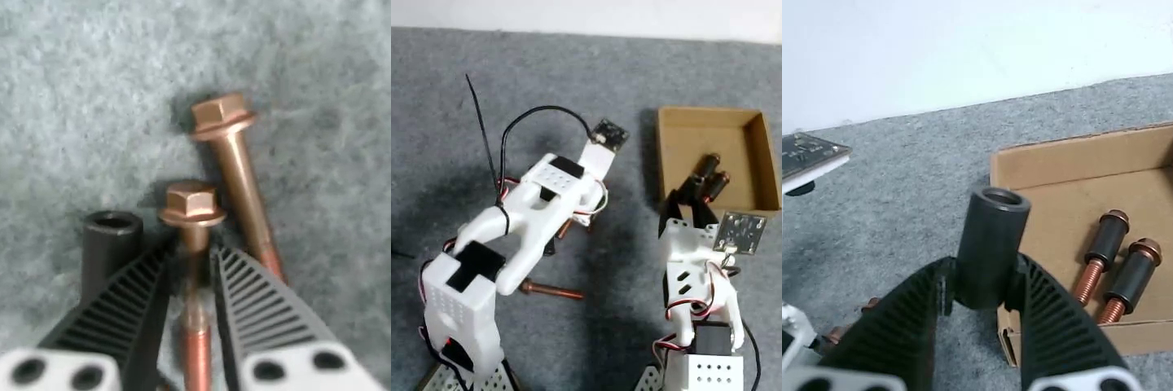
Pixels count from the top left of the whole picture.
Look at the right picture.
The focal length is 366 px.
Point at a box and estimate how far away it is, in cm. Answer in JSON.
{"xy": [1087, 159], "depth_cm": 30.1}
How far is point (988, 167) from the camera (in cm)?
35.2
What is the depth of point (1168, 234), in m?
0.256
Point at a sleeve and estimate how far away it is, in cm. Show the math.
Location: (990, 243)
Endpoints: (974, 308), (1004, 189)
Apparent span = sqrt((1004 - 974)^2 + (308 - 189)^2) = 123 px
Physical span: about 4.1 cm
Distance from the camera = focal length * physical span / apparent span = 366 * 4.1 / 123 = 12.2 cm
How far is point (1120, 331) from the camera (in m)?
0.178
